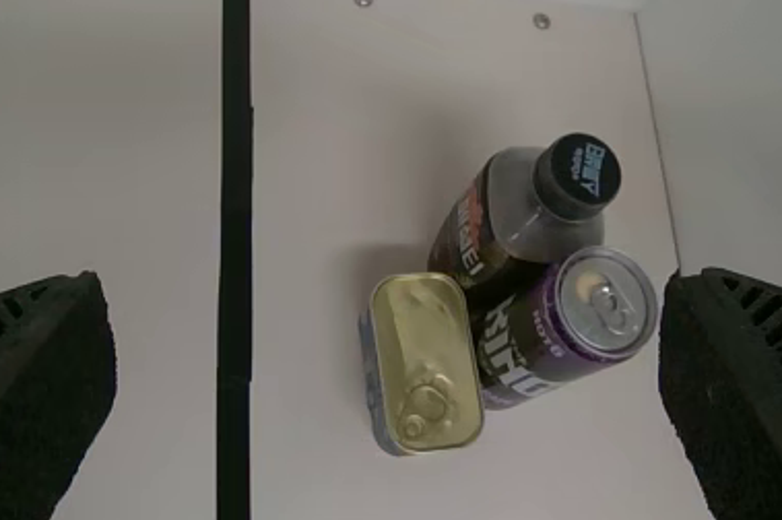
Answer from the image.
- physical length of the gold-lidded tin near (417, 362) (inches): 3.8
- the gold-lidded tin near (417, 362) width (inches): 2.4
